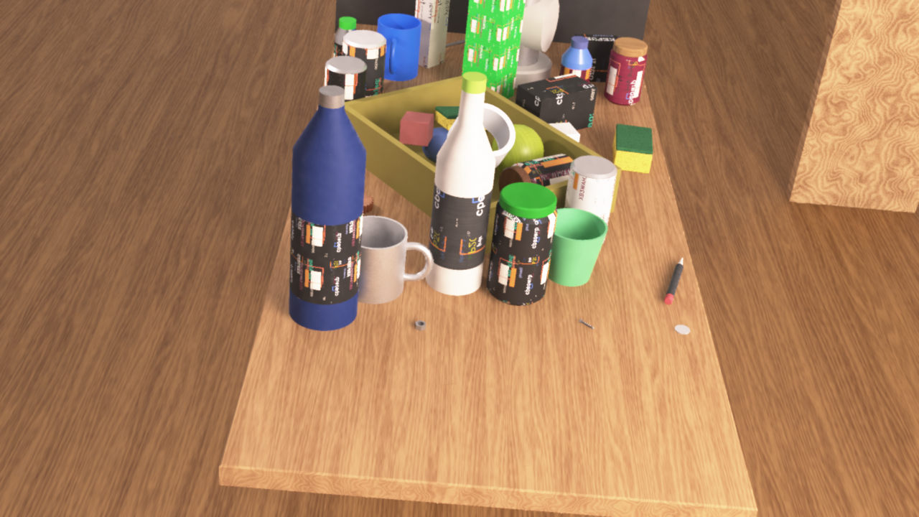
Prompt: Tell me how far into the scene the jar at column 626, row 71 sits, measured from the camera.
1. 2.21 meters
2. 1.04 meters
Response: 1. 2.21 meters

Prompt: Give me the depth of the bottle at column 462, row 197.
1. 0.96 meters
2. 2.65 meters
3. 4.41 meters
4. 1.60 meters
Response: 4. 1.60 meters

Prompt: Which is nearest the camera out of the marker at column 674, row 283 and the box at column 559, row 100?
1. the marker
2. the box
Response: 1. the marker

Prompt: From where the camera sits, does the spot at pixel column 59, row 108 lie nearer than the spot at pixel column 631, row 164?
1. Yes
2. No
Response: 2. No

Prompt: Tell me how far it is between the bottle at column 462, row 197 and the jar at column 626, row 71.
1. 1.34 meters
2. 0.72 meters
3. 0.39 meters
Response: 2. 0.72 meters

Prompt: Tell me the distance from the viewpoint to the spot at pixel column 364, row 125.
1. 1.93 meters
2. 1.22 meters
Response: 1. 1.93 meters

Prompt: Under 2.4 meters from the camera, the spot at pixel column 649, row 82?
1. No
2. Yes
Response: 1. No

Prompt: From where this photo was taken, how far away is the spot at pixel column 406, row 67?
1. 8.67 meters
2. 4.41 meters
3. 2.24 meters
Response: 3. 2.24 meters

